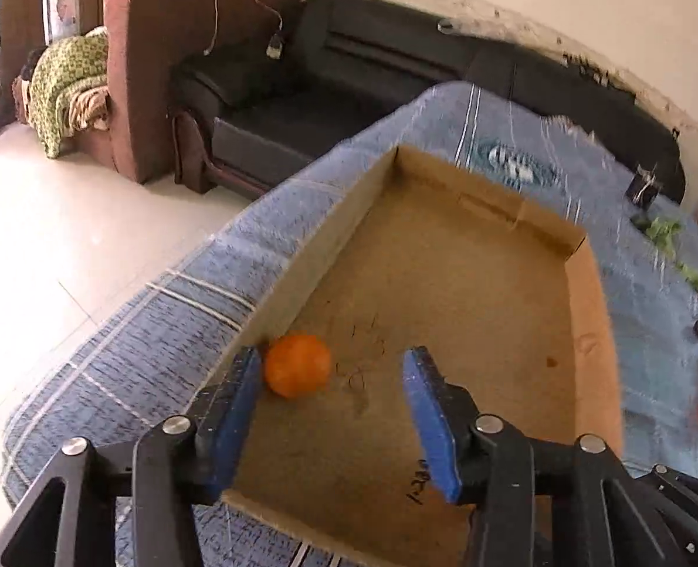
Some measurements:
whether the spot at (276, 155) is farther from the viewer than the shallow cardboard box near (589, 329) Yes
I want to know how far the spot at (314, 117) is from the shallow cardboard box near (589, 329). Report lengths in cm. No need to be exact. 121 centimeters
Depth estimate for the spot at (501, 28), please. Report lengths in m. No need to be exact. 1.07 meters
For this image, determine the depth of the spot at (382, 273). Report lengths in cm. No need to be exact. 24 centimeters
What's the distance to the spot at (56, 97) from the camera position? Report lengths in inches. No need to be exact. 46 inches
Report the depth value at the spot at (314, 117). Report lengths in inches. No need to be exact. 48 inches
